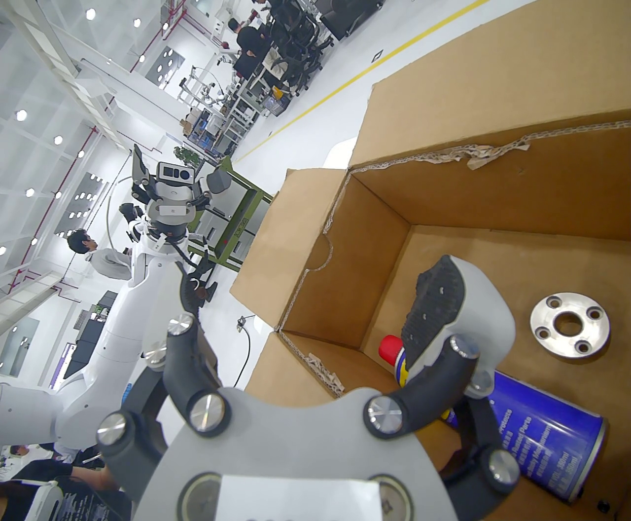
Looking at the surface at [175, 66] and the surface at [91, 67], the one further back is the surface at [175, 66].
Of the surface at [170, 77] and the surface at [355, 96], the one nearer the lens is the surface at [355, 96].
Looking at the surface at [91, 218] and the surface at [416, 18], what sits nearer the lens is the surface at [416, 18].
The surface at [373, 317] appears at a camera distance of 1.2 feet.
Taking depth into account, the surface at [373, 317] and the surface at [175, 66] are 23.5 feet apart.
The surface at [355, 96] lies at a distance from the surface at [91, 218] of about 19.7 feet.
